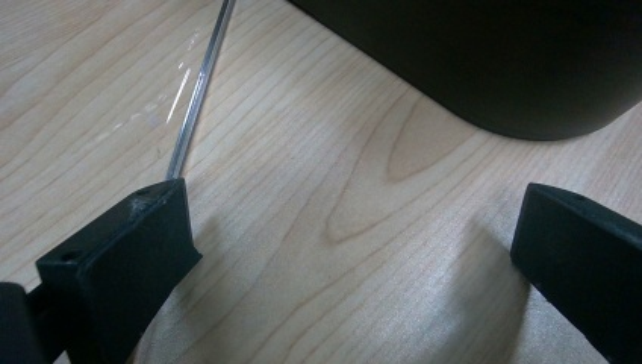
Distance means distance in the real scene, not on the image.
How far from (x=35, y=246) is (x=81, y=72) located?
0.07 m

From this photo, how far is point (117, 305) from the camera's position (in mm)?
60

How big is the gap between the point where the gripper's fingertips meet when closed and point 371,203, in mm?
14

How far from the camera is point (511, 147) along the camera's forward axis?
4.34 inches

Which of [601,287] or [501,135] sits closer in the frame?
[601,287]

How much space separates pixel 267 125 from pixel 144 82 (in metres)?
0.05

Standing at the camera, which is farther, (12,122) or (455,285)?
(12,122)

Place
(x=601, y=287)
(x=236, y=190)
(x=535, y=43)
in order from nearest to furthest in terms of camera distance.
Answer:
1. (x=601, y=287)
2. (x=535, y=43)
3. (x=236, y=190)

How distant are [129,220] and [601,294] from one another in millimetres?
92

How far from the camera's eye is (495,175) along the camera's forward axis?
0.347 feet

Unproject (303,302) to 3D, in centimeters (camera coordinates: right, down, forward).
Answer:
(-0.5, 3.3, 8.9)

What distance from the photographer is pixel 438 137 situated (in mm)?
112

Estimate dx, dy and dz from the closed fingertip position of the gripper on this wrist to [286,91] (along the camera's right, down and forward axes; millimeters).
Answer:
(-22, -40, 6)

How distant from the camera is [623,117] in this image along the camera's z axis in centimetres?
11.5

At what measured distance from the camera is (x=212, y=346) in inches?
3.32

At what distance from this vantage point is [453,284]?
0.09 meters

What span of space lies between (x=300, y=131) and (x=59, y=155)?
0.08 meters

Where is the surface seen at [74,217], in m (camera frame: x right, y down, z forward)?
(-0.074, 0.011, 0.098)

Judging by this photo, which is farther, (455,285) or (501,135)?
(501,135)

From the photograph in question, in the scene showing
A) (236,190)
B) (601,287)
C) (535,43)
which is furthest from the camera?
(236,190)

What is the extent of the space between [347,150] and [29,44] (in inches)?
5.17

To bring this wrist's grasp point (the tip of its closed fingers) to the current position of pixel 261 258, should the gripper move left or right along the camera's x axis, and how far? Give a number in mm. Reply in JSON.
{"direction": "left", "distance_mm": 27}

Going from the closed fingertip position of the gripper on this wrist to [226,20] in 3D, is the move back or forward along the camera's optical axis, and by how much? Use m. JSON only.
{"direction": "forward", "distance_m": 0.021}

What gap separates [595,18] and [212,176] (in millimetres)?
106

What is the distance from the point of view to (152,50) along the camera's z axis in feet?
0.42

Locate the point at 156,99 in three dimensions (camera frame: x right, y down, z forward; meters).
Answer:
(-0.059, -0.030, 0.117)

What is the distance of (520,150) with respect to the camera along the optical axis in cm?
11.0
